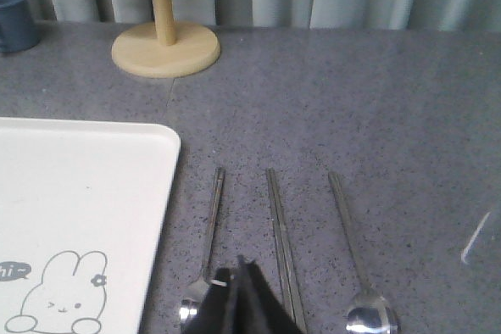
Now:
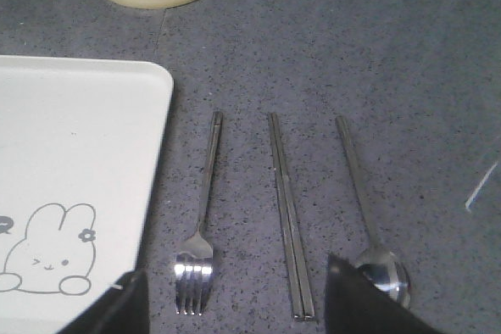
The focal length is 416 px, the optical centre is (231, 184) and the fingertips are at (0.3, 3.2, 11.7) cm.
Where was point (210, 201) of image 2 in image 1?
[213, 249]
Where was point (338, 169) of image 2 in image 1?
[331, 219]
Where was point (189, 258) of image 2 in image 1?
[193, 301]
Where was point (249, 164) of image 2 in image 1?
[249, 214]
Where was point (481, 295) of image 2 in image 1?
out of view
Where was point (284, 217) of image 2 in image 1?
[281, 263]
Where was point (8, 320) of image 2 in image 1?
out of view
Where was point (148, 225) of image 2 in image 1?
[156, 270]
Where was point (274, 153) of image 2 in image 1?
[272, 204]
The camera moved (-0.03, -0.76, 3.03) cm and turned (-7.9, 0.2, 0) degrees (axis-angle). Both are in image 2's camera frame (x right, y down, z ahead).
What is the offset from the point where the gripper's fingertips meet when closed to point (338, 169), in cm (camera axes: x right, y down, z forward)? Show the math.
Match in image 1: (331, 219)
Lens distortion: small
Without the rotation = (331, 219) rotated by (7.9, -0.2, 0) degrees = (329, 162)
Parallax in x = 329 - 338 = -9 px, too small to triangulate
Depth ≈ 34.0 cm
Right of the camera = (x - centre x) · depth / focal length = (338 - 231) · 34.0 / 416 = 8.7 cm
Down from the camera = (y - centre y) · depth / focal length = (169 - 184) · 34.0 / 416 = -1.2 cm
From the fingertips = (right, down, depth) - fingertips = (8.7, -1.2, 34.0) - (0.3, 3.2, 11.7) = (8.4, -4.4, 22.3) cm
Between the fingers? no
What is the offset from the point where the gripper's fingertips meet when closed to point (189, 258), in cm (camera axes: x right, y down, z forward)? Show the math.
Match in image 1: (193, 301)
Lens distortion: small
Without the rotation = (193, 301) rotated by (7.9, -0.2, 0) degrees = (193, 241)
Parallax in y = 241 - 258 = -17 px
Pixels from centre = 241 - 184 = 57 px
Depth = (focal length · move down - pixels from centre · move ahead) / parallax = (416 · (-0.76) - 57 · 3.03) / (-17) = (-316.16 - 172.71) / (-17) = -488.87 / (-17) = 28.8 cm
Right of the camera = (x - centre x) · depth / focal length = (189 - 231) · 28.8 / 416 = -2.9 cm
Down from the camera = (y - centre y) · depth / focal length = (258 - 184) · 28.8 / 416 = 5.1 cm
From the fingertips = (right, down, depth) - fingertips = (-2.9, 5.1, 28.8) - (0.3, 3.2, 11.7) = (-3.2, 1.9, 17.1) cm
Between the fingers? no
